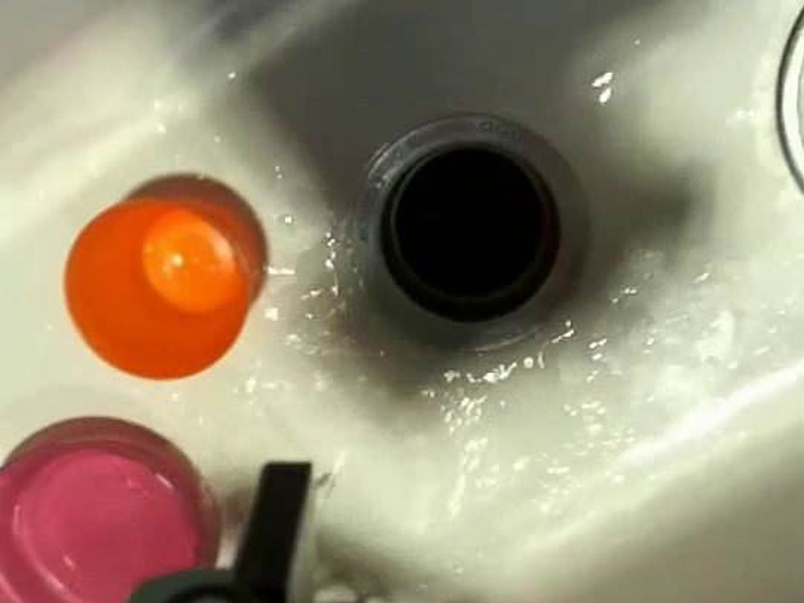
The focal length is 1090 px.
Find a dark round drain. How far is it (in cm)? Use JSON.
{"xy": [468, 219], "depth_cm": 52.6}
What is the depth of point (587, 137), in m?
0.509
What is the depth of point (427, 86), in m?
0.508
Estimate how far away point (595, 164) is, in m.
0.512
